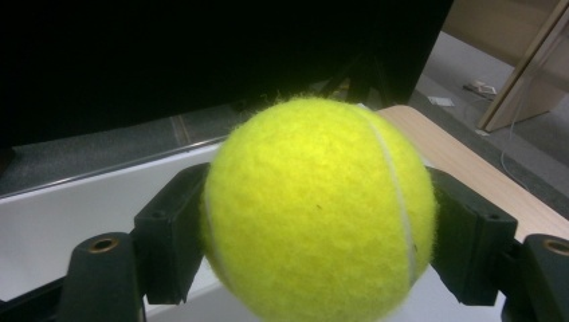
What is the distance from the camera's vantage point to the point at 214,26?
1.001 m

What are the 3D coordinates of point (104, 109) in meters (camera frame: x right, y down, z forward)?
(-0.652, -0.186, 1.050)

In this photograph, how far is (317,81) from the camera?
139.1cm

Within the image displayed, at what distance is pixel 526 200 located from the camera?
33.8 centimetres

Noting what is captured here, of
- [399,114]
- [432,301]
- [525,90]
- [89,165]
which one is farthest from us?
[525,90]

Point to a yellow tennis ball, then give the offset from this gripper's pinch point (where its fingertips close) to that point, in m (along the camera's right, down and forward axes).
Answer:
(318, 208), offset (-0.001, 0.004, -0.049)

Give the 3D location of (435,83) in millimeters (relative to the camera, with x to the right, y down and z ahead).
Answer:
(952, -484, 1826)

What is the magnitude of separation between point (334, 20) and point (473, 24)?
0.777m

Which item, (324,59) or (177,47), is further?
(324,59)

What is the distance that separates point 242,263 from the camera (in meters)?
0.070

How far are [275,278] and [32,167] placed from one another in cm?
146.5

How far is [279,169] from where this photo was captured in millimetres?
65

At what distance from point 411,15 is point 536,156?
943 millimetres

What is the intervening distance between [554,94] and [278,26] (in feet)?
4.968

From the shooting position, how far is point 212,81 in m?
1.160

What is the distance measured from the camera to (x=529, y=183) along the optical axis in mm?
1272

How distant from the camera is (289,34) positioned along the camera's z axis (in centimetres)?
114.7

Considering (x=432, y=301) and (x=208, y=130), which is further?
(x=208, y=130)
